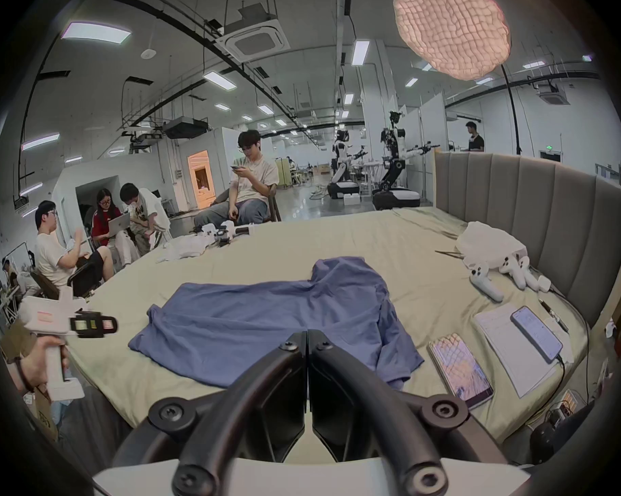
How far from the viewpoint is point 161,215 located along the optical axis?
1847 mm

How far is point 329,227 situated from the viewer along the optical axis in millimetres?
958

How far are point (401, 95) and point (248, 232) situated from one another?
26.517ft

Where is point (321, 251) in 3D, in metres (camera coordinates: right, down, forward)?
(0.041, 0.013, 0.712)

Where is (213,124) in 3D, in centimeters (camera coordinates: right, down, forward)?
(-394.3, -502.8, 621.9)

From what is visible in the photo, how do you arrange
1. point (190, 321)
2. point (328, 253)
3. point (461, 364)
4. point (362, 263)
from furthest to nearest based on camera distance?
point (328, 253) → point (362, 263) → point (190, 321) → point (461, 364)

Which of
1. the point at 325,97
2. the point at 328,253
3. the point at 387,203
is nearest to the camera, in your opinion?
the point at 328,253

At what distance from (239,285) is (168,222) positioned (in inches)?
83.54

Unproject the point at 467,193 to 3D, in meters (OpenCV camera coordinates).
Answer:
(0.752, -0.262, 0.701)

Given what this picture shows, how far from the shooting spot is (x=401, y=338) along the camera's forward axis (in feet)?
0.968

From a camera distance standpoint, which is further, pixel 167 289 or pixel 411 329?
pixel 167 289

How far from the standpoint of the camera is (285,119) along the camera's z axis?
6980 millimetres

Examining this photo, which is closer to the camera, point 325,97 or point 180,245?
point 180,245

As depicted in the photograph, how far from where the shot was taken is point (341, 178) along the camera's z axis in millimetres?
4241

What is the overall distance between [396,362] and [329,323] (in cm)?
16.0

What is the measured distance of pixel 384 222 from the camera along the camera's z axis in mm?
923

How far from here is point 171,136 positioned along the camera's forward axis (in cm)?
524.9

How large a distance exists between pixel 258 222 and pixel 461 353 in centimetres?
138.9

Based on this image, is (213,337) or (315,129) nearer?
(213,337)

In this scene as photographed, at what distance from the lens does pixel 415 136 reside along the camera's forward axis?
295.4 cm

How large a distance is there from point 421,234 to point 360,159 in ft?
13.702

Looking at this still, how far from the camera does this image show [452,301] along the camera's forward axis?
14.30 inches

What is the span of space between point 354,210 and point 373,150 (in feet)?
11.237
